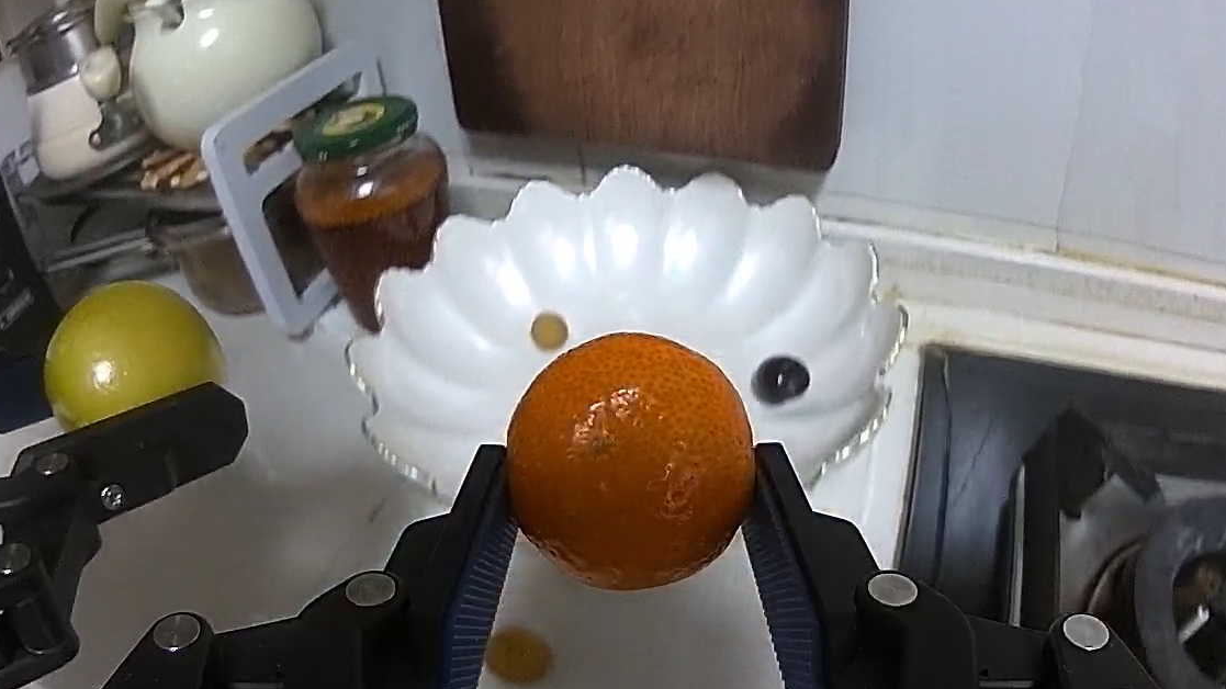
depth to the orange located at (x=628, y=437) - 4 inches
